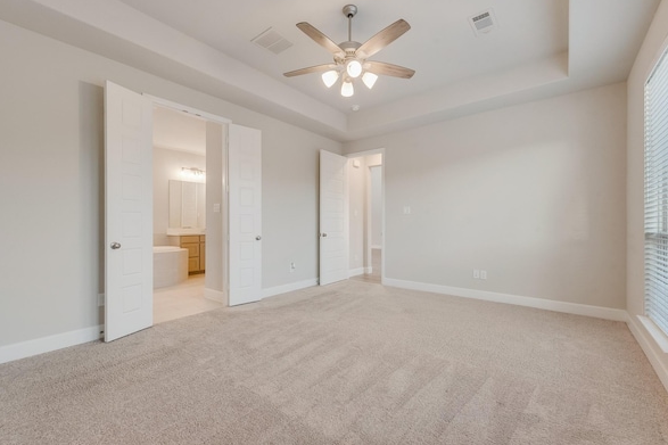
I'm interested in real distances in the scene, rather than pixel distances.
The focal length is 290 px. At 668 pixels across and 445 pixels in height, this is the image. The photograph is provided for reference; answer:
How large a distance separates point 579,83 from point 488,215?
72.4 inches

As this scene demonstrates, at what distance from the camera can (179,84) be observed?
138 inches

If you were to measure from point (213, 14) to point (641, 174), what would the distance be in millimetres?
4365

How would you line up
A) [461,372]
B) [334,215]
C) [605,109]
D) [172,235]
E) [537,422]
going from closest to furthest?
[537,422]
[461,372]
[605,109]
[334,215]
[172,235]

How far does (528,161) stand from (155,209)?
7.37 meters

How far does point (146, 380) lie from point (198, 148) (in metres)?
6.09

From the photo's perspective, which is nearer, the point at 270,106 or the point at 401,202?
the point at 270,106

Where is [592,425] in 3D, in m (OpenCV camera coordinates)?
(1.44, 1.14, 1.60)

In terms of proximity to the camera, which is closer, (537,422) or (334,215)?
(537,422)

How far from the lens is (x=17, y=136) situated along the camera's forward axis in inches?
95.3

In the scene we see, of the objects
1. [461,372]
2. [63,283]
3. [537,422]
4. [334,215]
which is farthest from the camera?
[334,215]

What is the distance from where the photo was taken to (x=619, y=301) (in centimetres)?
337

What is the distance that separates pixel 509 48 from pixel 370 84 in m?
1.72

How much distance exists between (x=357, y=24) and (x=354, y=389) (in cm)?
320

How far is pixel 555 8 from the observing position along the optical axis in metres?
2.64

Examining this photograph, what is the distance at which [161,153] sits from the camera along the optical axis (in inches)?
268

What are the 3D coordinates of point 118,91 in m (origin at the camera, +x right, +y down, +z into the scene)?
(-2.11, -1.28, 2.84)

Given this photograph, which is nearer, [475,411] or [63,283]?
[475,411]

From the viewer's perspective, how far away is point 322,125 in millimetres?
4941

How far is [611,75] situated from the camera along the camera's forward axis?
3261 mm

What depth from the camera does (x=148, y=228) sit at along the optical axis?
3.08 m

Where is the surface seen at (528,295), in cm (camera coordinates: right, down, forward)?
(264, 100, 393)

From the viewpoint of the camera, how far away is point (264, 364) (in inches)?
89.8
